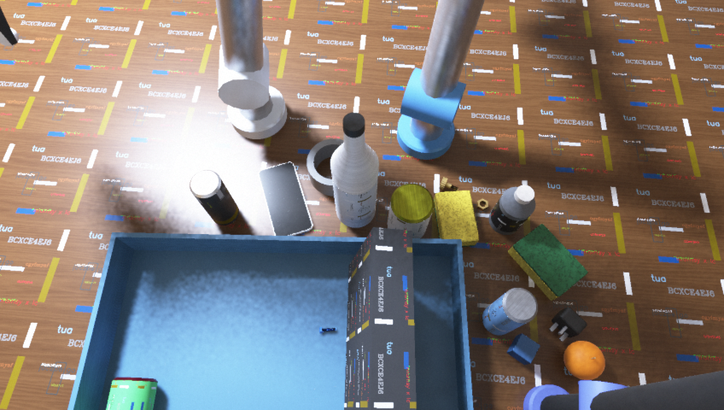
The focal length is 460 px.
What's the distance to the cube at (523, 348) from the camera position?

76.1 centimetres.

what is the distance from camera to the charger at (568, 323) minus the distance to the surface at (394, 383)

The charger at (568, 323) sits 18.7 centimetres further back.

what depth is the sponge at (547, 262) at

81.8 centimetres, roughly.

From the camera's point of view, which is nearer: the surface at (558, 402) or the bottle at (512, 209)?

The surface at (558, 402) is the nearer one.

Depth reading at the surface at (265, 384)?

Around 76.7 centimetres.

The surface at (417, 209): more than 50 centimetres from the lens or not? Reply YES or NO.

YES.

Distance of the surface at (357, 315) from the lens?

Looks like 71.0 centimetres.

